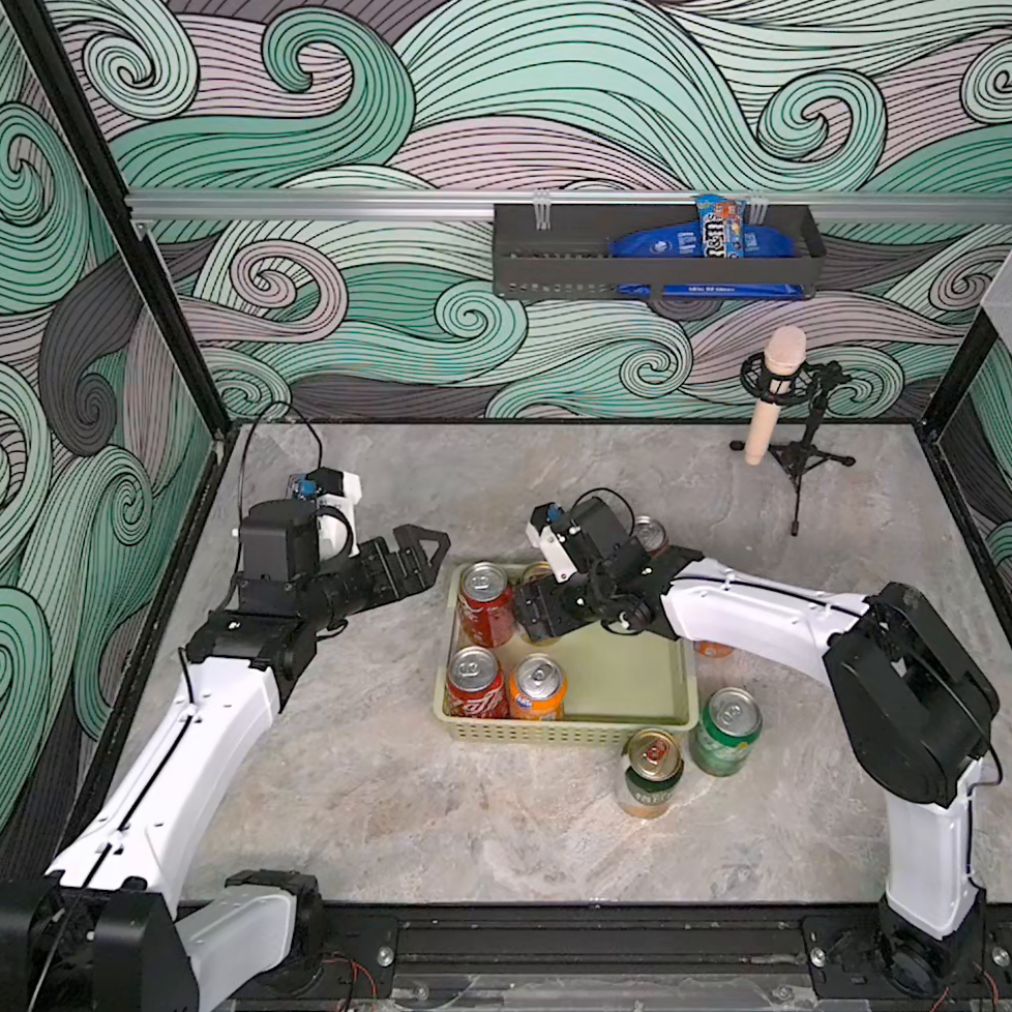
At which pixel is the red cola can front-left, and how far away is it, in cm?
(476, 674), 83.0 cm
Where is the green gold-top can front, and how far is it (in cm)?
(654, 759), 77.2 cm
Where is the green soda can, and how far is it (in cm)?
(725, 741), 79.2 cm
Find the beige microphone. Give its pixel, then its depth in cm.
(787, 347), 91.7 cm
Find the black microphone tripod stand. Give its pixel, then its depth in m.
(801, 395), 0.949 m
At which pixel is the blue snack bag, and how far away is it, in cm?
(765, 241), 93.9 cm
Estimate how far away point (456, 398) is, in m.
1.23
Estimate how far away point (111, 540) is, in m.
0.98
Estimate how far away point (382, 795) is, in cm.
85.8
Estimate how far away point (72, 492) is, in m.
0.90
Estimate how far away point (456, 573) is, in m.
0.95
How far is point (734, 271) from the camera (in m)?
0.90
